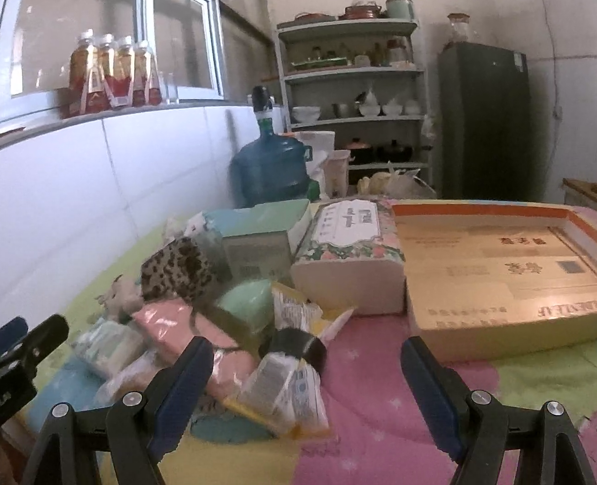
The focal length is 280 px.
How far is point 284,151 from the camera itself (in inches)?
37.94

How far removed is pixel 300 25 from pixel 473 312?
2058mm

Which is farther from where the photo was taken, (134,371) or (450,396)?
(134,371)

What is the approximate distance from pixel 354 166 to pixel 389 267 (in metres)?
1.800

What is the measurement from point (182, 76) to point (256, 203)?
22.82 inches

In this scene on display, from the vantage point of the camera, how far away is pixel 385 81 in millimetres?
1833

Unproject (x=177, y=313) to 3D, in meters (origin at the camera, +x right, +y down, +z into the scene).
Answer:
(-0.084, 0.048, 0.178)

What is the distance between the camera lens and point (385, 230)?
0.227m

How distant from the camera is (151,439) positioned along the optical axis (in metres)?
0.055

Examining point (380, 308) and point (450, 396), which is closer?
point (450, 396)

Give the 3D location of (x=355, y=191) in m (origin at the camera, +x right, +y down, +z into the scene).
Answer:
(0.321, -0.294, 1.577)

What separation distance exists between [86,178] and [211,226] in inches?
12.64

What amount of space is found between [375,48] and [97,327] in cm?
237.0

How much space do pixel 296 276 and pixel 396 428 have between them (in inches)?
5.06

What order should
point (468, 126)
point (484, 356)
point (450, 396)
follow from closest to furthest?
point (450, 396) → point (484, 356) → point (468, 126)

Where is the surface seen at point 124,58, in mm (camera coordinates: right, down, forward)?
(-373, -401, 419)

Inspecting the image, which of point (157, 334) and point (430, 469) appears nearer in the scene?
point (430, 469)

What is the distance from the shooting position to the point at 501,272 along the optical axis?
0.229m

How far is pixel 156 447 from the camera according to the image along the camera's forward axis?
0.055 meters

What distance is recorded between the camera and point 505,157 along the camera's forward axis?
1.474 metres

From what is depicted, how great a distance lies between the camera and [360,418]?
0.138m

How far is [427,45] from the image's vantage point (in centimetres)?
164.7

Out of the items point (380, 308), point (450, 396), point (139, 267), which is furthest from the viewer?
point (139, 267)
